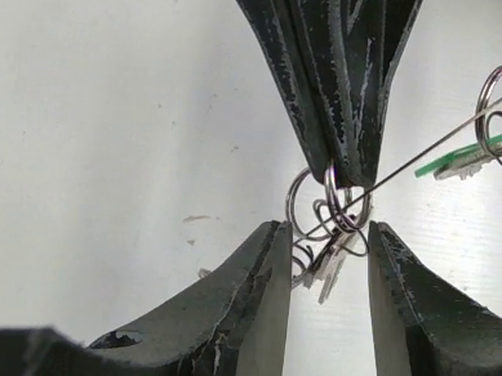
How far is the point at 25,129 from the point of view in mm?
412

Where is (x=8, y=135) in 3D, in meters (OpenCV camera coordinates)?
(-0.164, -0.036, 0.411)

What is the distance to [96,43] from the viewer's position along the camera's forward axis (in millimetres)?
425

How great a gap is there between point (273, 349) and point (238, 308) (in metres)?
0.026

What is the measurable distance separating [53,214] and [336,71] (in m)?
0.318

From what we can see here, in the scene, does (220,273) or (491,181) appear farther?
(491,181)

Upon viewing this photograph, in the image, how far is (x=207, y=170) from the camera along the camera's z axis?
40.2 centimetres

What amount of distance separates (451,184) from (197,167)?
0.600 ft

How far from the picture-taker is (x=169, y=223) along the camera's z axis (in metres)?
0.394

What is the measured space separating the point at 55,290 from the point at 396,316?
339 mm

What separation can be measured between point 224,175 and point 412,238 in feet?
0.459

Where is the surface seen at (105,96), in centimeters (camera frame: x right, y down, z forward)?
(-10.2, -6.5, 41.5)

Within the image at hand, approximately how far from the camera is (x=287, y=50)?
0.122m

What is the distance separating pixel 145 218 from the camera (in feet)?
1.298

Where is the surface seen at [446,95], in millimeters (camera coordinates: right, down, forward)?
(149, -70, 409)

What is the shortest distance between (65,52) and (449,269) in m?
0.317

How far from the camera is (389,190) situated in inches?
15.51

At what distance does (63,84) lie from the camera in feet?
1.373

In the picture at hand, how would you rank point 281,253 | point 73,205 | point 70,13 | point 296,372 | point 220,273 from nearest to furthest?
point 220,273 → point 281,253 → point 296,372 → point 73,205 → point 70,13

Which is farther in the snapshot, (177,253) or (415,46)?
(415,46)

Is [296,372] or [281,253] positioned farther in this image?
[296,372]

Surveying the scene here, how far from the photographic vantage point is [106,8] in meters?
0.431

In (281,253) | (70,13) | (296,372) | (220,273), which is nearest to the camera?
(220,273)
